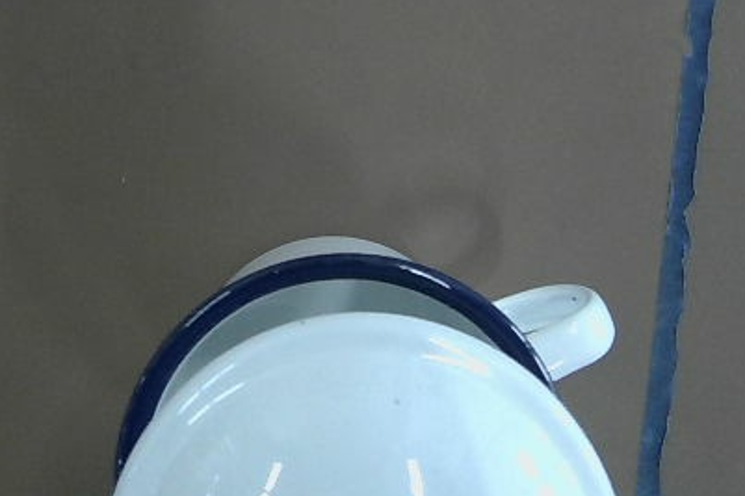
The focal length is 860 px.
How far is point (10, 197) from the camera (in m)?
0.31
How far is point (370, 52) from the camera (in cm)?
30.6
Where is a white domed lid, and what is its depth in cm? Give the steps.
Location: (366, 431)
Opposite edges: (127, 465), (601, 465)
Size in the image = 601 - 127 = 474 px
Real size ≈ 8.7 cm
Depth = focal length × real size / size in the image = 860 × 8.7 / 474 = 15.8 cm
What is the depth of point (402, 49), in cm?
30.6
